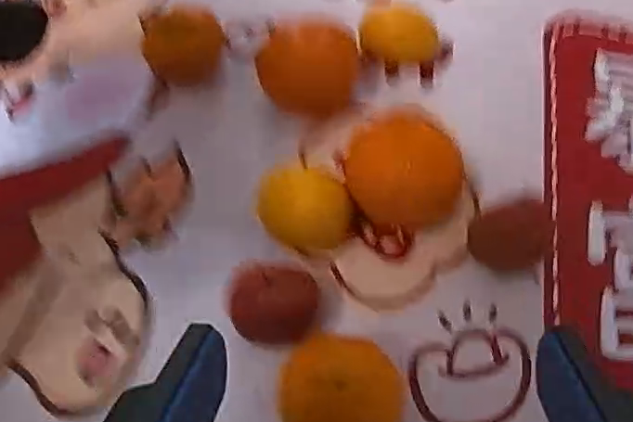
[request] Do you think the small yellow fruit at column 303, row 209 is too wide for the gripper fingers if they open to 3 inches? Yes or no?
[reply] No.
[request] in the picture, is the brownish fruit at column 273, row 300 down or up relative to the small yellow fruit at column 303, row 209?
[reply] Down.
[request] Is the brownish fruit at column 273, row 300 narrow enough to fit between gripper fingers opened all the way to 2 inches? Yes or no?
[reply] Yes.
